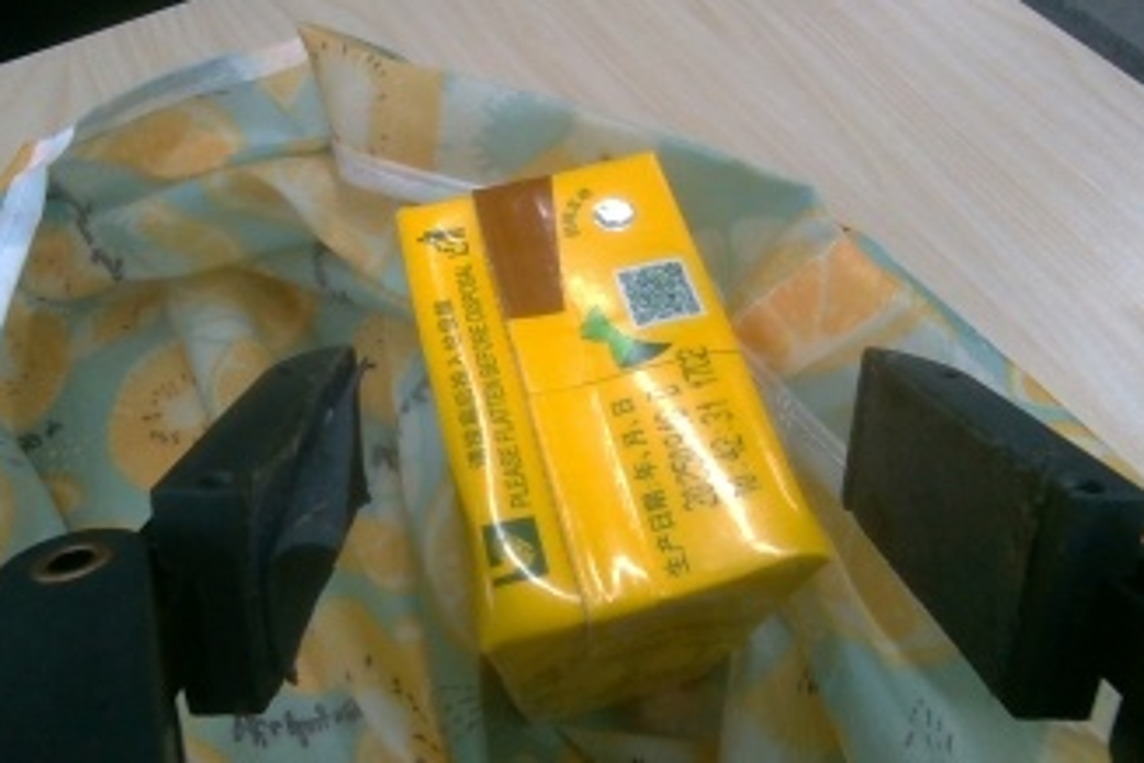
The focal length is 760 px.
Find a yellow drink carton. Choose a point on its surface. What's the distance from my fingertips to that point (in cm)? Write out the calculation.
Where the fingertips would meet: at (594, 387), depth ≈ 11.2 cm
Yellow drink carton: at (645, 537), depth ≈ 8.4 cm
Forward = object depth − fingertip depth = 8.4 − 11.2 = -2.8 cm
Right of the fingertips ≈ 0.3 cm
Down from the fingertips ≈ 1.5 cm
Straight-line distance = √(forward² + right² + down²) = √((-2.8)² + 0.3² + 1.5²) = 3.2 cm
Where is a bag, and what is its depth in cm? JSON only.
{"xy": [173, 253], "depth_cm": 19.8}
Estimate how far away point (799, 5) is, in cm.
29.9
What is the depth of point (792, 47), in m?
0.286
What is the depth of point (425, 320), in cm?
10.0
